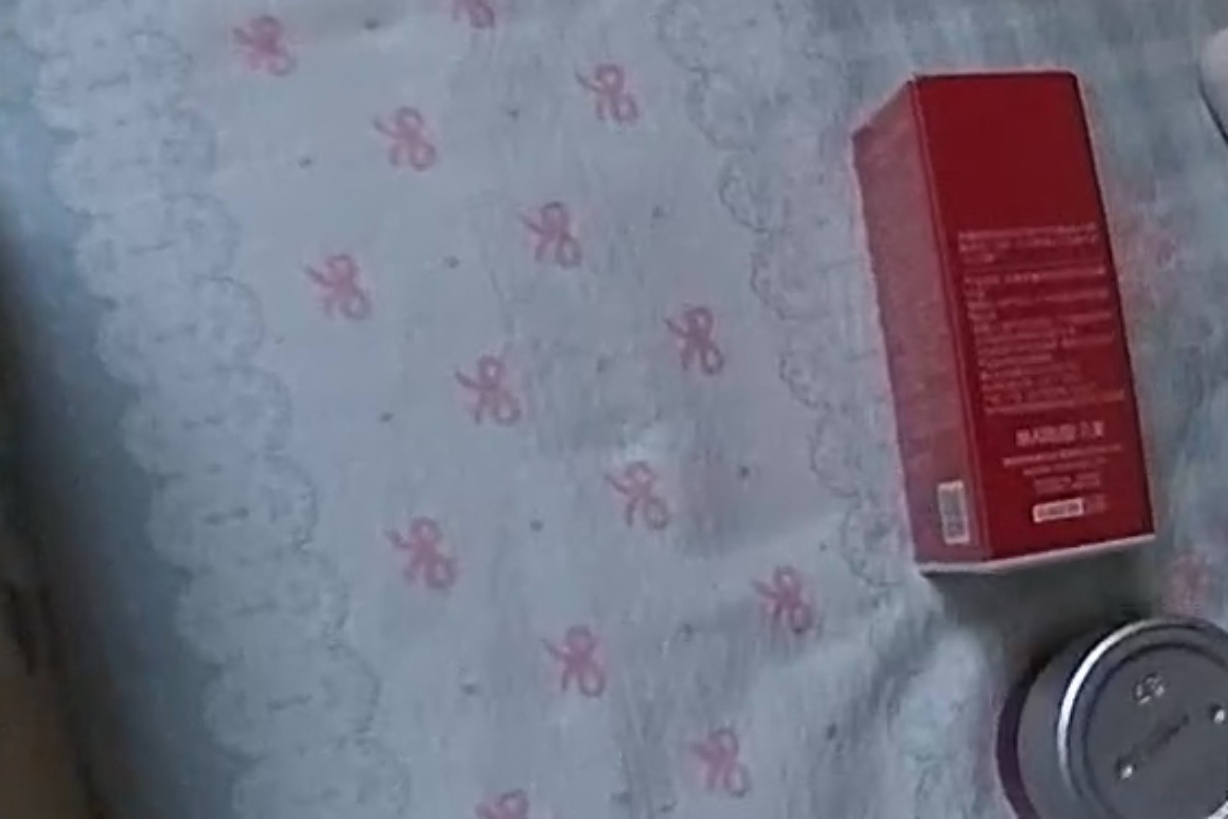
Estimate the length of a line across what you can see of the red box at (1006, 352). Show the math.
Real size: about 10.0 cm
Edge pixels: (965, 75), (1038, 560)
Apparent size = sqrt((1038 - 965)^2 + (560 - 75)^2) = 490 px
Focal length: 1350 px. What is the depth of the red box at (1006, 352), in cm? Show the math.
Depth = focal length * real size / apparent size = 1350 * 10.0 / 490 = 27.6 cm
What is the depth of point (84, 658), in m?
0.271
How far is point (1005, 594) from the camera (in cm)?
29.2
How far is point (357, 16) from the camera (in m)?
0.295
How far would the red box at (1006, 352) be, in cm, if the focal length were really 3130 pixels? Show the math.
Depth = focal length * real size / apparent size = 3130 * 10.0 / 490 = 63.9 cm
